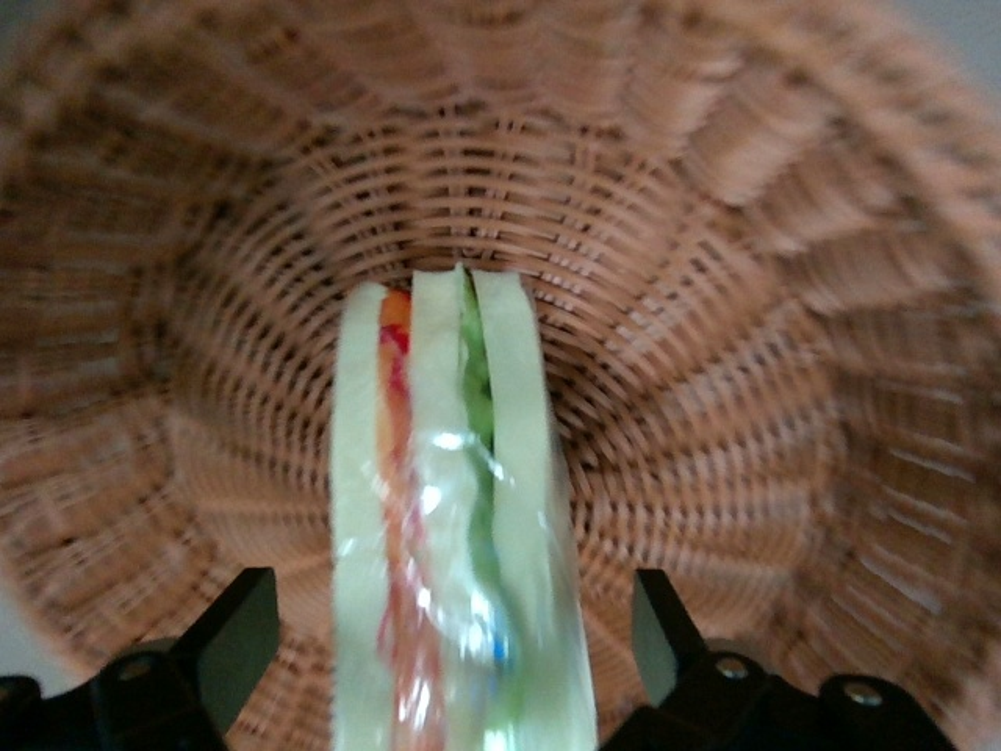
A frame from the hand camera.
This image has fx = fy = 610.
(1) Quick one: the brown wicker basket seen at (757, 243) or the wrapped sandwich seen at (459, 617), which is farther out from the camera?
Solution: The brown wicker basket
